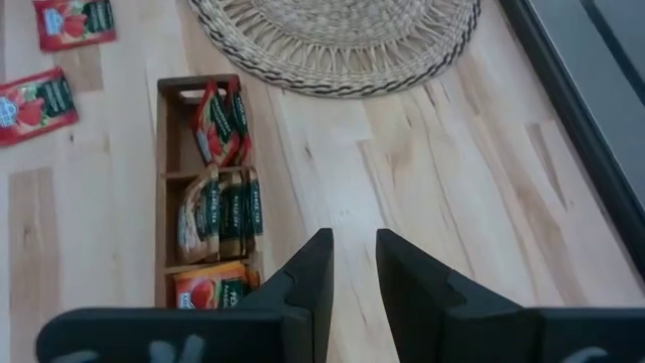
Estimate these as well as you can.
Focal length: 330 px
Looking through the wrist camera, do I go up or down to face the red paper tea packet at x=36, y=102 head-on?

up

What distance along the pointing axis separates the jaws from the red paper tea packet at x=36, y=102? In cm, please. Just the number.

22.6

Left of the end effector or right of it, where's the red paper tea packet at x=36, y=102?

left

